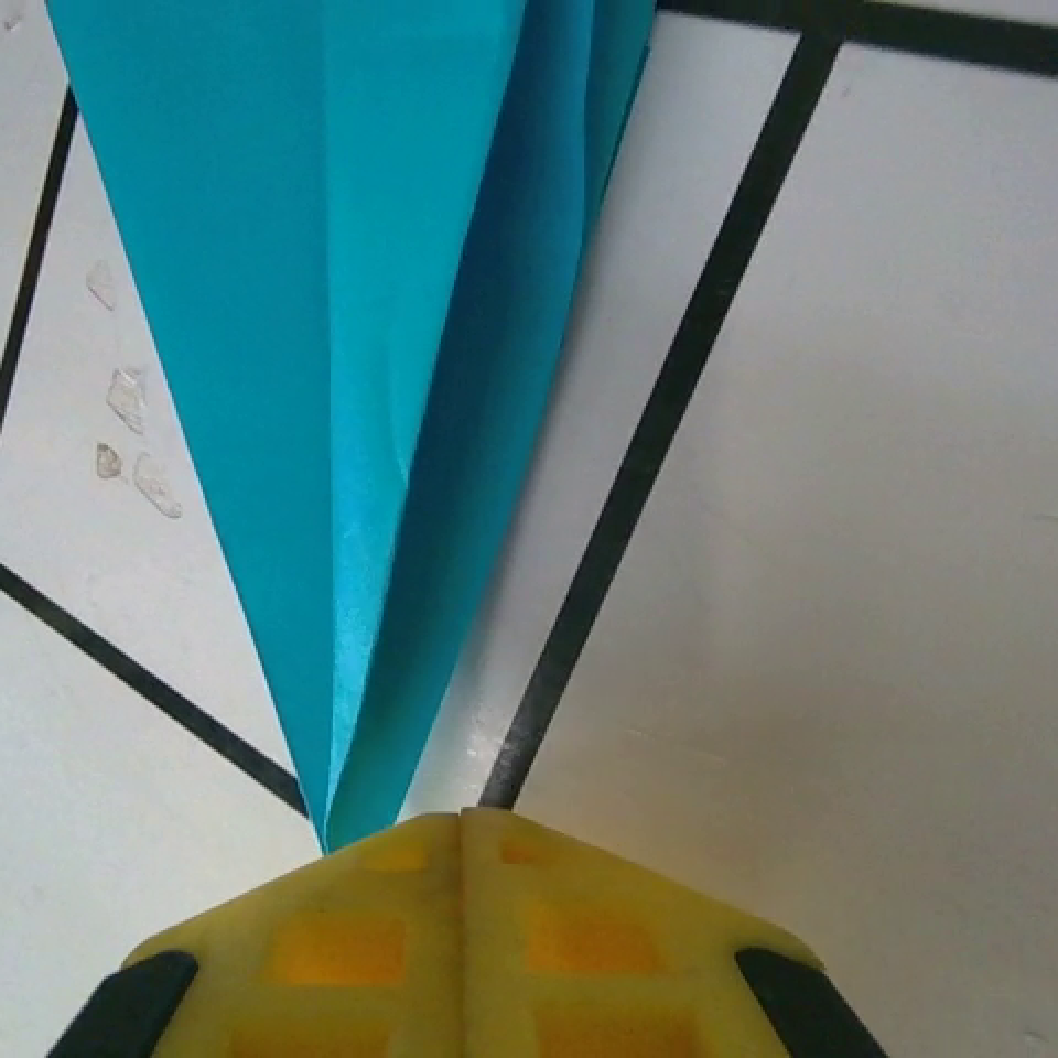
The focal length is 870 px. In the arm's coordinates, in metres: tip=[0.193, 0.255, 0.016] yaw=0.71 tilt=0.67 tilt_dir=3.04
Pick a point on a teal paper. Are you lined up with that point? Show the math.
Teal paper: at (355, 186)
Spot straight below the gripper: (491, 837)
Error right in the picture ≈ -0.010 m
Error up in the picture ≈ 0.073 m
Picture right, in the arm's axes = (cos(yaw), sin(yaw)) = (cos(0.71), sin(0.71)) = (0.758, 0.652)
Picture up, in the arm's axes = (-sin(yaw), cos(yaw)) = (-0.652, 0.758)
Move = error right * picture right + error up * picture up = -0.010 * (0.758, 0.652) + 0.073 * (-0.652, 0.758) = (-0.055, 0.049) m
Goal = tip + move = (0.193, 0.255) + (-0.055, 0.049) = (0.138, 0.304) m
Distance to move = sqrt((-0.055)^2 + 0.049^2) = 0.074 m
Lined up (within 0.02 m)? 0.074 >= 0.02, so no
